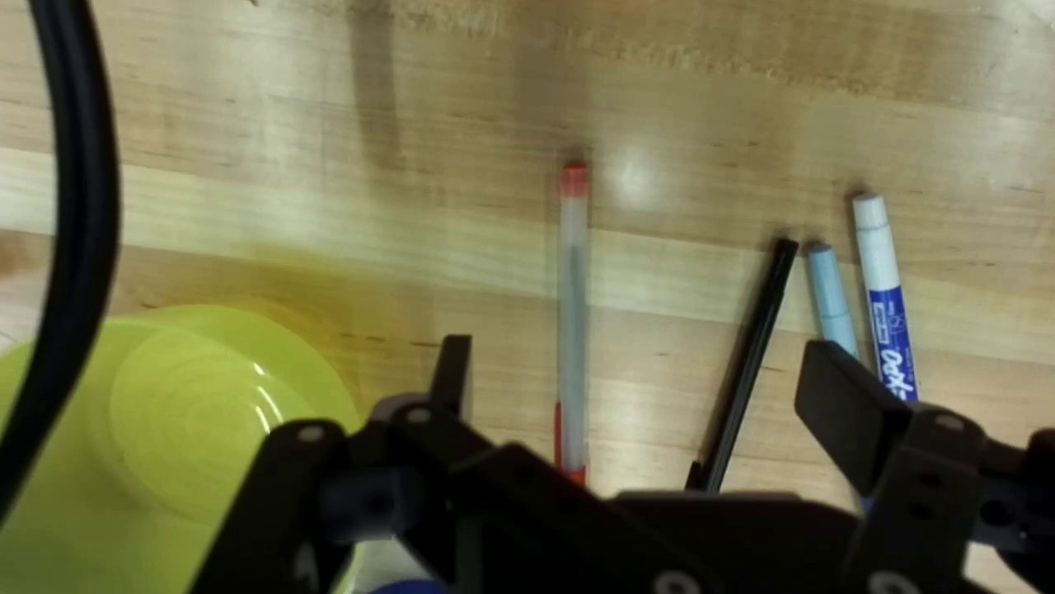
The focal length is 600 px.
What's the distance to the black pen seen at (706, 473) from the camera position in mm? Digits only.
224
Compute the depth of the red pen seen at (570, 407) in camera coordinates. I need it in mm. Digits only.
216
